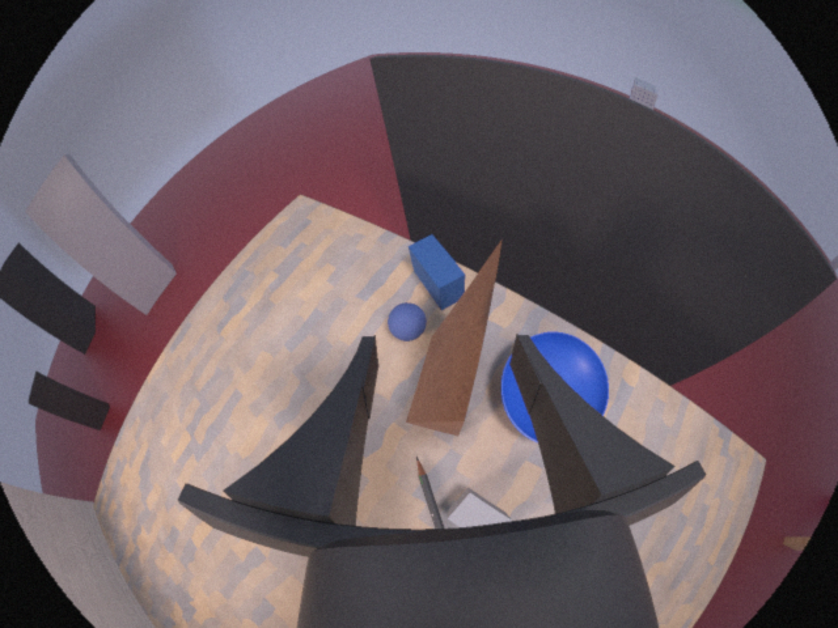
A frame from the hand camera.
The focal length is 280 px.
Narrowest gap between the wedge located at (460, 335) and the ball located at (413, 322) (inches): 0.4 in
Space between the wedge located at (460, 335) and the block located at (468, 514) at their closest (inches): 2.0 in
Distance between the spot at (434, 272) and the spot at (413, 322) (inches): 2.1 in
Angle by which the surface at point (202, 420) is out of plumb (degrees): 90 deg
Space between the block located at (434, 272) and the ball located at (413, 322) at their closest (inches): 0.8 in
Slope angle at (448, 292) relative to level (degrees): 89 deg
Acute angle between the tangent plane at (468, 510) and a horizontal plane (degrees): 1 deg
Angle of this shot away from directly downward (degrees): 28 deg
